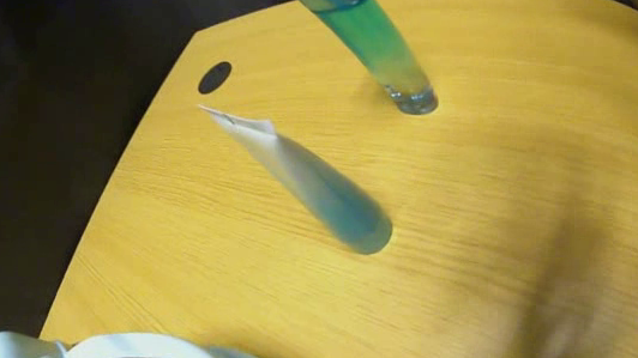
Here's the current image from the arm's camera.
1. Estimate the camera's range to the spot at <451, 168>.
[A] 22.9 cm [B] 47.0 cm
[A]
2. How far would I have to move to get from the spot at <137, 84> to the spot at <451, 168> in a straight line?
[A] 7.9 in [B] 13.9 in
[B]
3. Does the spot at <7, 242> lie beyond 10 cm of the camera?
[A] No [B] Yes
[B]
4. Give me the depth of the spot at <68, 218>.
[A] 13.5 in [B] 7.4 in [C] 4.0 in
[A]
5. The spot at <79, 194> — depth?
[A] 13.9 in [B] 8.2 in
[A]
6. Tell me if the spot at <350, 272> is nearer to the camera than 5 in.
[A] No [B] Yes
[A]
